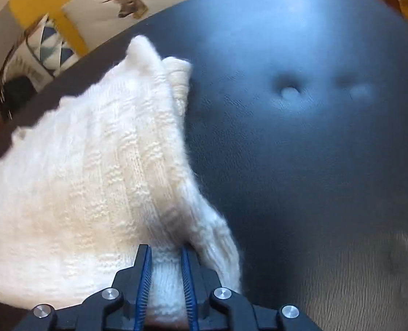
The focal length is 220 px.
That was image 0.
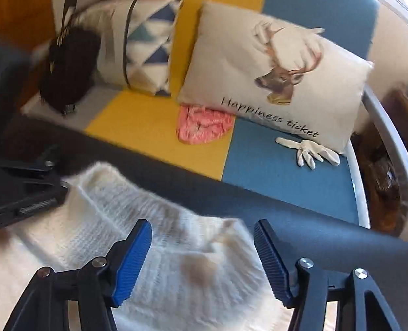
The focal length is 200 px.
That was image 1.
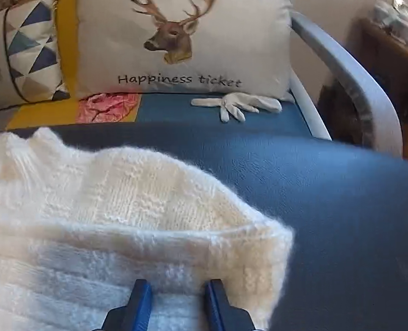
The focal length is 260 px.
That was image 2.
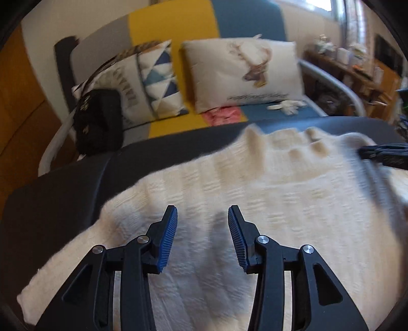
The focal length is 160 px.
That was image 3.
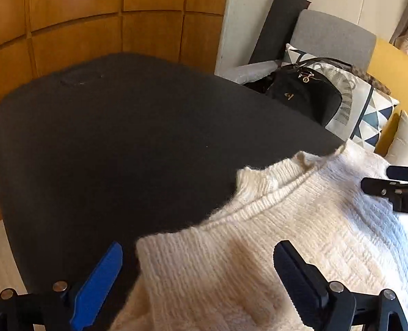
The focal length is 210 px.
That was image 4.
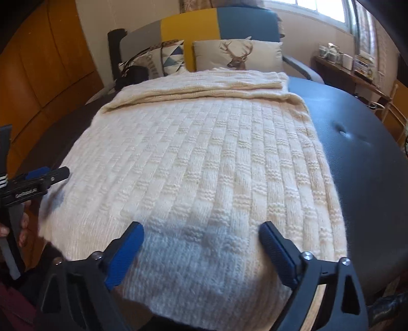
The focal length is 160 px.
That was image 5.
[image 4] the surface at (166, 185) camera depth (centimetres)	24.8
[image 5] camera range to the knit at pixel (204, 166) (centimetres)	15.7
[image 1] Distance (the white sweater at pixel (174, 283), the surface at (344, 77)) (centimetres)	56.8
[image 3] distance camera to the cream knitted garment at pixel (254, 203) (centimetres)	13.7
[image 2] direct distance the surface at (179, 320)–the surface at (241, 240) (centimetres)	4.5
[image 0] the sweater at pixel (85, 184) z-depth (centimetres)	14.4
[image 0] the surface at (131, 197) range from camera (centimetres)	12.7
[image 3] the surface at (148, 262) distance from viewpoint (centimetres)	6.5
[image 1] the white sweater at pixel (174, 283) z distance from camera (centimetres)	12.1
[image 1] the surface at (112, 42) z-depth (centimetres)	46.8
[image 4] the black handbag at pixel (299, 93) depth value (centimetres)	66.2
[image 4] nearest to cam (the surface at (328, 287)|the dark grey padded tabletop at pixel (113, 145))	surface at (328, 287)
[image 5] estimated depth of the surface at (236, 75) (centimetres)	29.2
